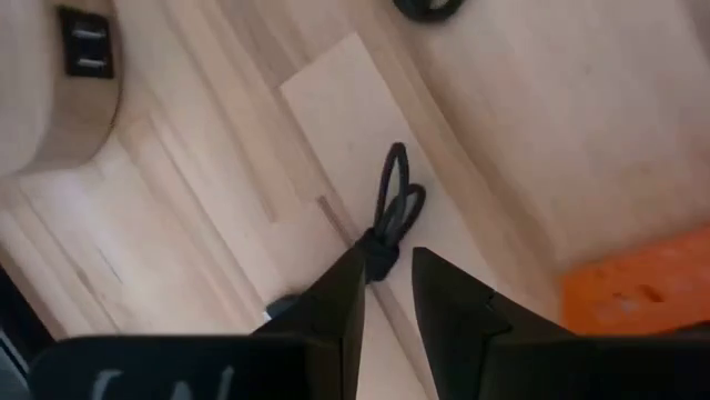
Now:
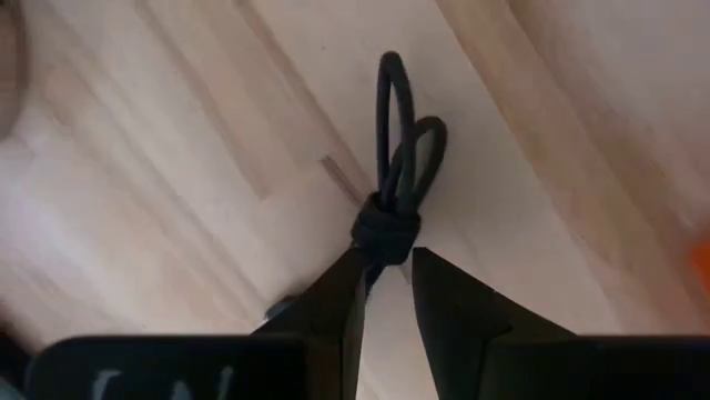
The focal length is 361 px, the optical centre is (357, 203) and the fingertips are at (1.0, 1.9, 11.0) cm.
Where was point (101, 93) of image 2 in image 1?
[164, 137]
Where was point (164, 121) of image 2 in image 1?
[207, 159]
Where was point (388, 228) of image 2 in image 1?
[376, 253]
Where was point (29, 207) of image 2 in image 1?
[88, 217]
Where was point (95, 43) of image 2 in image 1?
[168, 104]
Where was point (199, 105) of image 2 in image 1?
[234, 151]
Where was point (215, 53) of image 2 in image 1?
[251, 118]
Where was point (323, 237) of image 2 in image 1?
[313, 255]
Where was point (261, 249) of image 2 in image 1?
[266, 261]
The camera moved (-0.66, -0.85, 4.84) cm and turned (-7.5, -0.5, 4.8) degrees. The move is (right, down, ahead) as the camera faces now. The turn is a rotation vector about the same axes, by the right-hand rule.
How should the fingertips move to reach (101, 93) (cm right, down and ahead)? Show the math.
In image 1: (164, 137)
Lens distortion: small
Without the rotation = (164, 137) rotated by (7.5, 0.5, -4.8) degrees = (155, 104)
Parallax in x = 155 - 101 = 54 px
Pixels from centre = 155 - 357 = -202 px
Depth = (focal length * move right - pixels from centre * move ahead) / parallax = (361 * (-0.66) - (-202) * 4.84) / 54 = (-238.26 - (-977.68)) / 54 = 739.42 / 54 = 13.7 cm
Right of the camera ~ -9.9 cm
Down from the camera ~ -4.2 cm
Offset = (right, down, depth) - fingertips = (-9.9, -4.2, 13.7) - (1.0, 1.9, 11.0) = (-10.9, -6.1, 2.7) cm
Would the fingertips close on that exact spot? no
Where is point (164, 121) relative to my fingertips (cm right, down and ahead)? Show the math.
In image 1: (207, 159)
Lens distortion: small
Without the rotation = (207, 159) rotated by (7.5, 0.5, -4.8) degrees = (202, 123)
Parallax in x = 202 - 164 = 38 px
Pixels from centre = 202 - 357 = -155 px
Depth = (focal length * move right - pixels from centre * move ahead) / parallax = (361 * (-0.66) - (-155) * 4.84) / 38 = (-238.26 - (-750.2)) / 38 = 511.94 / 38 = 13.5 cm
Right of the camera = (x - centre x) * depth / focal length = (164 - 357) * 13.5 / 361 = -7.2 cm
Down from the camera = (y - centre y) * depth / focal length = (121 - 203) * 13.5 / 361 = -3.1 cm
Offset = (right, down, depth) - fingertips = (-7.2, -3.1, 13.5) - (1.0, 1.9, 11.0) = (-8.2, -5.0, 2.5) cm
Would the fingertips close on that exact spot? no
